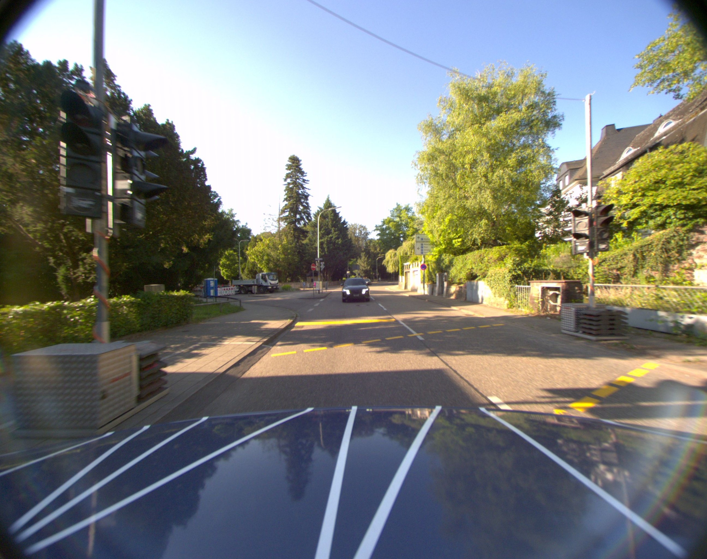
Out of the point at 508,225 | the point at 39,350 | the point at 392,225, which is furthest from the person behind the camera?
the point at 392,225

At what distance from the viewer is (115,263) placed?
21.1 ft

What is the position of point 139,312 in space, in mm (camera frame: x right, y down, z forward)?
(-5689, 810, 6559)

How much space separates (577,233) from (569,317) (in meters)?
2.16

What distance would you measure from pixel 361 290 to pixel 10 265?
20466 mm

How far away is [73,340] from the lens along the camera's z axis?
5.02 metres

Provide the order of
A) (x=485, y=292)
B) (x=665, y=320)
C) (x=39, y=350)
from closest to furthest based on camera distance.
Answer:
(x=39, y=350) → (x=665, y=320) → (x=485, y=292)

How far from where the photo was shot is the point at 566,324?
6.51 metres

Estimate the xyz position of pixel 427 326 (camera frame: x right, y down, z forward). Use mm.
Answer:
(2479, 1516, 8506)

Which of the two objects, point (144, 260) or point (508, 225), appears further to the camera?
point (508, 225)

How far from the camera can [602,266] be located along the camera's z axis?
10736 millimetres

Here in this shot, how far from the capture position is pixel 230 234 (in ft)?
46.7

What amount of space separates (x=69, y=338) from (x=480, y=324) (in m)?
11.1

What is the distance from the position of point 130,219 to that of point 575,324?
29.7ft

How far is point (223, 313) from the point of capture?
11.9 meters

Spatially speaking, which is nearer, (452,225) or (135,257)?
(135,257)

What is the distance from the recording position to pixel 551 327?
26.0 feet

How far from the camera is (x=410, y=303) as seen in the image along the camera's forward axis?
16557mm

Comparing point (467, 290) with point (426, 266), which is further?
point (426, 266)

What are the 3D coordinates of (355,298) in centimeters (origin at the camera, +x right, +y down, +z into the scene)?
(6, 103, 1606)

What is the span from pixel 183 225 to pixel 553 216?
1835cm

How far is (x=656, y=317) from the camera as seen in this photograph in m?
6.29

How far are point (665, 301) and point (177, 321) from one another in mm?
14556
